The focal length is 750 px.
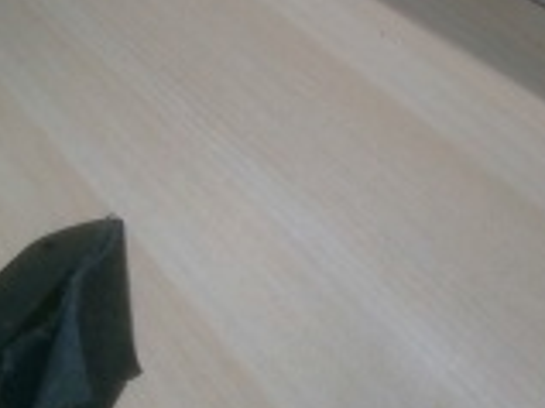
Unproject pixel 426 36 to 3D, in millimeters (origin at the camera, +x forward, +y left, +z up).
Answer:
(226, -48, 52)

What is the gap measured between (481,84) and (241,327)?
0.099m

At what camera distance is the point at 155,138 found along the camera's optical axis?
21.8 cm

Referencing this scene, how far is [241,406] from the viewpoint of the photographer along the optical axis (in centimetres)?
16.7

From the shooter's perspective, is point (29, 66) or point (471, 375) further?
point (29, 66)

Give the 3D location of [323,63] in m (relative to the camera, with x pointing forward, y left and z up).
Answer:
(0.226, -0.016, 0.043)

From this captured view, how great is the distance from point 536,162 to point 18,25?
0.174 meters

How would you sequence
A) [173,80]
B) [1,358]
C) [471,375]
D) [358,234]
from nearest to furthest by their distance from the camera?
1. [1,358]
2. [471,375]
3. [358,234]
4. [173,80]

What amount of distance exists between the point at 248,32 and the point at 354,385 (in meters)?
0.122

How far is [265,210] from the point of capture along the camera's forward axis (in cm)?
19.7

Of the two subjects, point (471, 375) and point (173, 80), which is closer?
point (471, 375)

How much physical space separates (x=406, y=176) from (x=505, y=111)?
36 mm

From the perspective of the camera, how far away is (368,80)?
21.9 cm

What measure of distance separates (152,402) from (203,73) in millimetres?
104

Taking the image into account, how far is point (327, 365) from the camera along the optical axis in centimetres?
17.0

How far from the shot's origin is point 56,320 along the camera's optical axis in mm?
79

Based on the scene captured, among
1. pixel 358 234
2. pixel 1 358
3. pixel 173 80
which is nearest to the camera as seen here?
pixel 1 358

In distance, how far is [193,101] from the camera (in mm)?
225

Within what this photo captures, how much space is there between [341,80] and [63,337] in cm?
15.6

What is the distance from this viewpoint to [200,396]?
0.170 m

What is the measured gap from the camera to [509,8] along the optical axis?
228 mm

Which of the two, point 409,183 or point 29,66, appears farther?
point 29,66

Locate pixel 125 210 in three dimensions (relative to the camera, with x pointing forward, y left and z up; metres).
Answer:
(0.204, 0.039, -0.002)
